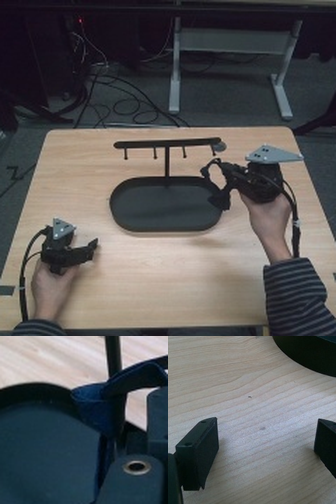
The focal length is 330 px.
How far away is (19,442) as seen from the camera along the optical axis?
370mm

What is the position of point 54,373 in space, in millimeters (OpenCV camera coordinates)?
(-36, -61, 448)

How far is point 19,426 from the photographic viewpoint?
38.5 cm

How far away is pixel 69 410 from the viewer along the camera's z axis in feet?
1.275

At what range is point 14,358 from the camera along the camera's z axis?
0.483 metres

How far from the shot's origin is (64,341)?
0.498 meters

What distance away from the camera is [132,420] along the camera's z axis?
37.2cm

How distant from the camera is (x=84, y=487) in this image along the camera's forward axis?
12.49 inches

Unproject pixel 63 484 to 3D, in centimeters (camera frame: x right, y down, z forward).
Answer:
(-1.7, 6.0, 32.4)

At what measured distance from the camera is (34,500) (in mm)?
319

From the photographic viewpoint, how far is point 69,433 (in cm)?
36.7
